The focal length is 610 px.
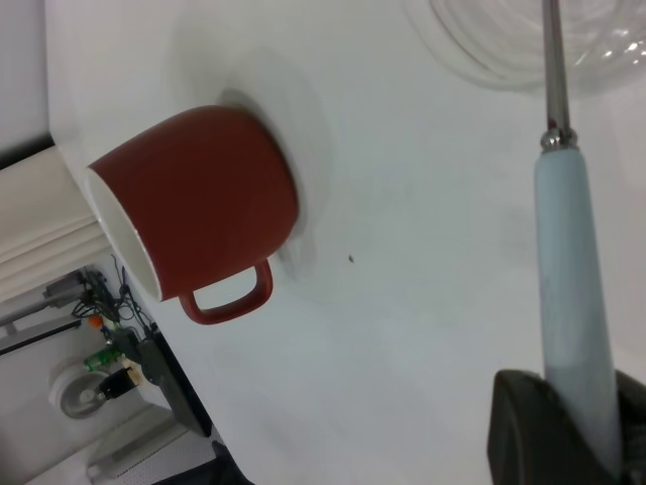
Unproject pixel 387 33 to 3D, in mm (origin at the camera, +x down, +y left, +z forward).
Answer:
(-77, -25, 221)

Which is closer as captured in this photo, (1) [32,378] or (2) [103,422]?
(1) [32,378]

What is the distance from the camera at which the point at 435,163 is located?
232mm

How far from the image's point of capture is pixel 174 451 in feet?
9.561

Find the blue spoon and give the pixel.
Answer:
(571, 304)

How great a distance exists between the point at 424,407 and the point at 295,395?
0.670 feet

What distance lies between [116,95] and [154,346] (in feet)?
3.128

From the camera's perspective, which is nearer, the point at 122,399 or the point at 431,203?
the point at 431,203

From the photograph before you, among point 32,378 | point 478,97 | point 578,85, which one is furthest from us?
point 32,378

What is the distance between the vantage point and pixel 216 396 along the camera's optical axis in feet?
2.676

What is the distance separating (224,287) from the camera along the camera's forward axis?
545 mm

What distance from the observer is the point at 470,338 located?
0.268 metres

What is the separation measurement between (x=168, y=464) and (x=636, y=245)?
3.009 metres

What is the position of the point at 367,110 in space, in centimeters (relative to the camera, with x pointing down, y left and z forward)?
(-5.6, -2.1, 25.1)

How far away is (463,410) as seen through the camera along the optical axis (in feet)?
0.992

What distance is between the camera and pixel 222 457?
2283mm

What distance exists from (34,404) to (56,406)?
0.322 feet

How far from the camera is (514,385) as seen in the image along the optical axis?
0.378 feet
